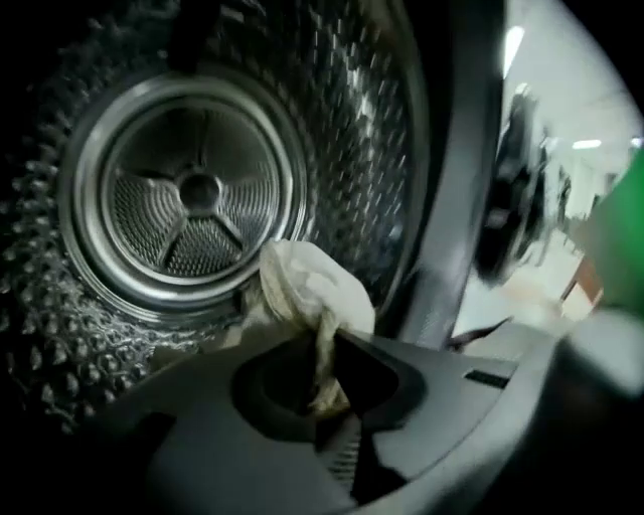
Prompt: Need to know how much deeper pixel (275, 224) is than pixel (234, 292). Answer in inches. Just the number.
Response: 3.3

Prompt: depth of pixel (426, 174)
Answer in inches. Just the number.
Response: 7.7

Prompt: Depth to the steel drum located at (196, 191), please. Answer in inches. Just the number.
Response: 10.3

